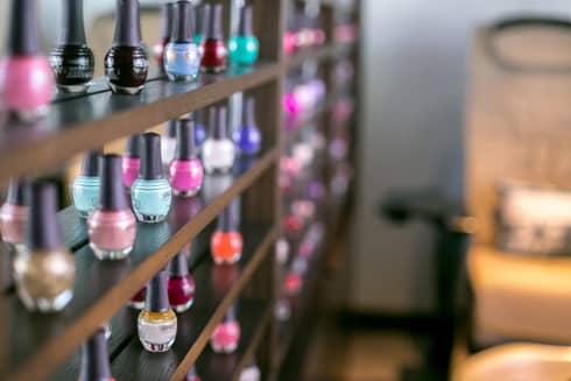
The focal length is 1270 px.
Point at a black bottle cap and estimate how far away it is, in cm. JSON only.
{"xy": [42, 217], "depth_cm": 84.2}
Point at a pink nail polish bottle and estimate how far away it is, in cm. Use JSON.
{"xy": [112, 216], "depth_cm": 96.6}
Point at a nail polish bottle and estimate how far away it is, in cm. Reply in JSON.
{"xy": [43, 255], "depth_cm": 85.1}
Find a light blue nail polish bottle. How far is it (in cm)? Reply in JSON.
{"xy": [150, 183], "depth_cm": 108.2}
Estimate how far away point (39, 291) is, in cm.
86.5
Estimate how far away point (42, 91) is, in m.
0.84
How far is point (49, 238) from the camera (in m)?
0.85
